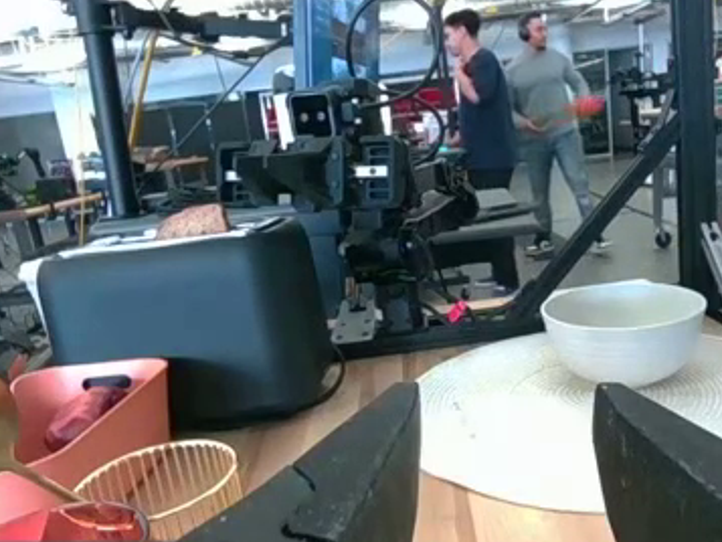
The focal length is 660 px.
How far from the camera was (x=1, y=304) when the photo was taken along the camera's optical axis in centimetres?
374.2

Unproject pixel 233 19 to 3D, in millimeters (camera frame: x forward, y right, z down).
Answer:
(1354, -245, -496)

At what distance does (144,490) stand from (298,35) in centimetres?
70.1

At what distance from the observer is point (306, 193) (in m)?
0.57

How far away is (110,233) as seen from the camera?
117.8 cm

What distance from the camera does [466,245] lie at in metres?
1.16

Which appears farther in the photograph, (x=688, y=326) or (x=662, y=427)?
(x=688, y=326)

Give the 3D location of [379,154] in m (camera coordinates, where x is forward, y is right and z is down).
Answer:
(0.592, 0.018, -0.103)

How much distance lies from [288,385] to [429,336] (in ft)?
0.72

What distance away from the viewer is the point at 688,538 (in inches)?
2.65

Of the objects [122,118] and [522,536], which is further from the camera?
[122,118]

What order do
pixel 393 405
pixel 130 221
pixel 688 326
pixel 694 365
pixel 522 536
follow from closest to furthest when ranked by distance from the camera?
pixel 393 405
pixel 522 536
pixel 688 326
pixel 694 365
pixel 130 221

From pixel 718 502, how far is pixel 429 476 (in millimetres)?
442

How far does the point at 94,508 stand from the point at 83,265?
1.182 feet

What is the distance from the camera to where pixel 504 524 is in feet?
1.34

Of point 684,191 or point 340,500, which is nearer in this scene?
point 340,500

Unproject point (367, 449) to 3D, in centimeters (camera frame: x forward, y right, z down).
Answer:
(7.9, 0.1, 2.2)

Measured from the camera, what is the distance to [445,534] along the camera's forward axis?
410 mm

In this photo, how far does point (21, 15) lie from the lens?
4.73 metres

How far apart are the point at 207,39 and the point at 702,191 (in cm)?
99.1

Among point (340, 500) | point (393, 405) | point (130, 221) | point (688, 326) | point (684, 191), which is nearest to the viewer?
point (340, 500)

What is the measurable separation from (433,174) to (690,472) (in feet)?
2.67

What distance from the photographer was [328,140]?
1.916 ft
